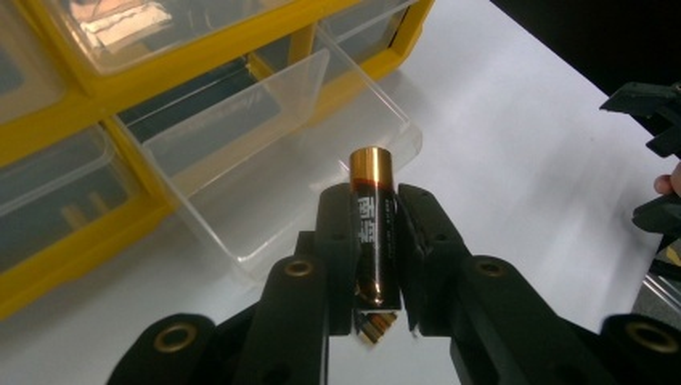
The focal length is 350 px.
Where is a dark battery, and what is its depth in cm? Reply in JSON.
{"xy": [376, 299], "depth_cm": 8.4}
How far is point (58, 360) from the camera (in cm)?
19.0
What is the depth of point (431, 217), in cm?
8.5
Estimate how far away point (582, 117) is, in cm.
39.0
